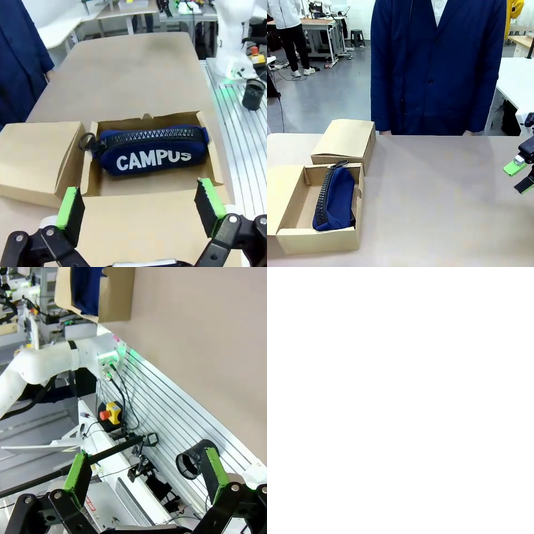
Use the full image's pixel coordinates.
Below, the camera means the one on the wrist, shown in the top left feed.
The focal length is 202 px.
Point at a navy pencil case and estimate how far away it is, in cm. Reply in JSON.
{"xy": [153, 151], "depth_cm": 37.5}
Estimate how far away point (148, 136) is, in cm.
34.9
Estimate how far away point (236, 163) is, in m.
0.56
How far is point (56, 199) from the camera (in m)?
0.35
